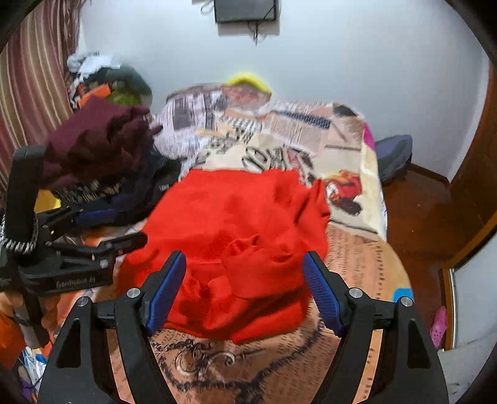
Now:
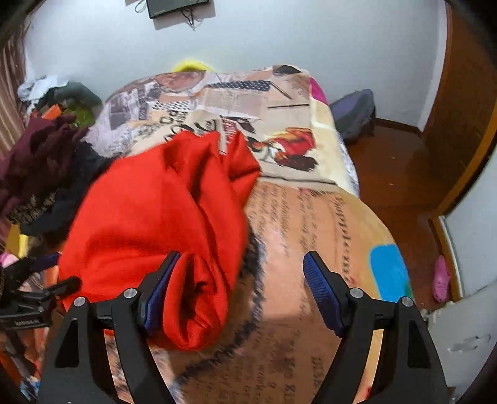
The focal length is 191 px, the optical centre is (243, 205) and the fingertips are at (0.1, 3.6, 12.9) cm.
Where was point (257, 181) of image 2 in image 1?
[327, 223]
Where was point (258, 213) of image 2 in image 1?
[328, 252]
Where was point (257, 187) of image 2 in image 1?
[327, 229]
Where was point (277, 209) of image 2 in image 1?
[341, 250]
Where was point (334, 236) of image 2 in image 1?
[374, 276]
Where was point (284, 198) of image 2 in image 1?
[346, 242]
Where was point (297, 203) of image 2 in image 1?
[354, 247]
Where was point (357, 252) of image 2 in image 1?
[386, 290]
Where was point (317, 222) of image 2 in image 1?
[365, 264]
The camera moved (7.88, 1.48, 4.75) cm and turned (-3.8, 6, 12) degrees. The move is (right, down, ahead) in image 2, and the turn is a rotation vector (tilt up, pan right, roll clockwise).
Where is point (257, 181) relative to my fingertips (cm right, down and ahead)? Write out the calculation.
Match in image 1: (327, 223)
Lens distortion: too large to triangulate
Depth ≈ 21.7 cm
Right of the camera = (x - centre x) × depth / focal length = (257 - 243) × 21.7 / 191 = 1.6 cm
Down from the camera = (y - centre y) × depth / focal length = (181 - 205) × 21.7 / 191 = -2.7 cm
Offset = (right, down, depth) - fingertips = (1.6, -2.7, 21.7) - (0.1, 3.6, 12.9) = (1.5, -6.3, 8.8) cm
Between the fingers? no
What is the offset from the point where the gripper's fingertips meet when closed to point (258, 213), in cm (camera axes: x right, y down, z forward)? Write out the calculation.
Match in image 1: (328, 252)
Lens distortion: too large to triangulate
Depth ≈ 18.6 cm
Right of the camera = (x - centre x) × depth / focal length = (258 - 243) × 18.6 / 191 = 1.5 cm
Down from the camera = (y - centre y) × depth / focal length = (213 - 205) × 18.6 / 191 = 0.8 cm
Offset = (right, down, depth) - fingertips = (1.5, 0.8, 18.6) - (0.1, 3.6, 12.9) = (1.4, -2.8, 5.7) cm
Between the fingers? no
